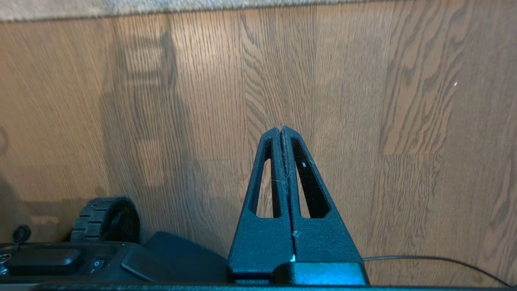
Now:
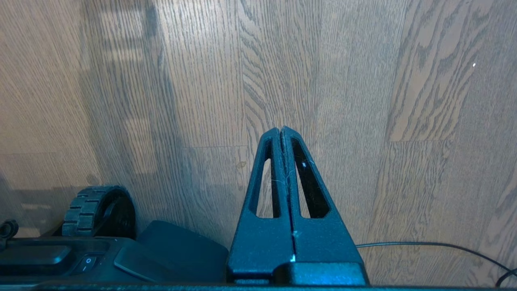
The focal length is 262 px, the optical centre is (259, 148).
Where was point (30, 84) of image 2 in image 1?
[51, 101]
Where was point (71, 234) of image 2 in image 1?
[79, 241]
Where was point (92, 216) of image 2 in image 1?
[100, 223]
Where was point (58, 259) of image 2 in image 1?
[68, 261]
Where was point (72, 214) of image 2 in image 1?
[81, 222]
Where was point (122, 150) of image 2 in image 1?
[131, 163]
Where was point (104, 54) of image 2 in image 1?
[120, 74]
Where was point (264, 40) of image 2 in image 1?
[265, 61]
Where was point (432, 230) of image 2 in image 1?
[429, 244]
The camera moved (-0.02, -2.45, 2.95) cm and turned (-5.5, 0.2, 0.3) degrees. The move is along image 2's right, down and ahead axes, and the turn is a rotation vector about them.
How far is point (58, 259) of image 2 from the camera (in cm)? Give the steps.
Match in image 1: (68, 261)
Lens distortion: small
Without the rotation = (68, 261) rotated by (5.5, -0.2, -0.3) degrees = (74, 233)
Shift in y = 233 - 259 = -26 px
Pixels from centre = 233 - 148 = 85 px
Depth = (focal length * move down - pixels from centre * move ahead) / shift = (262 * (-2.45) - 85 * 2.95) / (-26) = (-641.9 - 250.75) / (-26) = -892.65 / (-26) = 34.3 cm
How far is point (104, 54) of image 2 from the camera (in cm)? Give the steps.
Match in image 1: (120, 74)
Lens distortion: small
Without the rotation = (120, 74) rotated by (5.5, -0.2, -0.3) degrees = (114, 47)
Shift in x = 114 - 104 = 10 px
Pixels from centre = 114 - 259 = -145 px
Depth = (focal length * move right - pixels from centre * move ahead) / shift = (262 * (-0.02) - (-145) * 2.95) / 10 = (-5.24 - (-427.75)) / 10 = 422.51 / 10 = 42.3 cm
